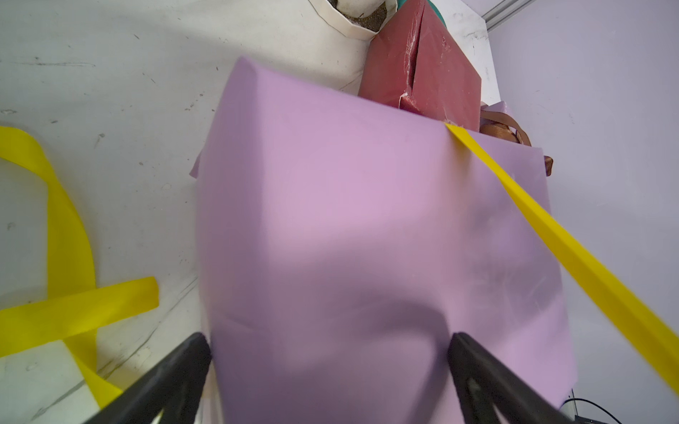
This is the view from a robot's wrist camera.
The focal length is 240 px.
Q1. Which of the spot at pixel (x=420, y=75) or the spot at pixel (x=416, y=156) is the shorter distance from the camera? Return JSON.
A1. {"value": "spot at pixel (x=416, y=156)"}

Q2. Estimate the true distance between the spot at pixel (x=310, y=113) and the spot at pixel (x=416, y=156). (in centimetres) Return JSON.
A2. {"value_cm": 4.6}

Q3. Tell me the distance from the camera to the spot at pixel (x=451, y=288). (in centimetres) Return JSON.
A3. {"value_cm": 10.3}

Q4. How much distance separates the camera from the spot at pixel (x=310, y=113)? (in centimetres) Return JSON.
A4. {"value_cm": 6.7}

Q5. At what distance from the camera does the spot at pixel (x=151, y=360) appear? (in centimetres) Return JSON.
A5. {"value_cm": 14.2}

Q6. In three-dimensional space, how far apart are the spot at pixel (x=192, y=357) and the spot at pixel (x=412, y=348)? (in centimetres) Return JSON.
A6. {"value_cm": 7.5}

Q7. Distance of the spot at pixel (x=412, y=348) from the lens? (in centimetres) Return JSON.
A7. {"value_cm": 8.7}

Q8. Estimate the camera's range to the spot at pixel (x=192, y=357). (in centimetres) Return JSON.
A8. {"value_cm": 7.9}

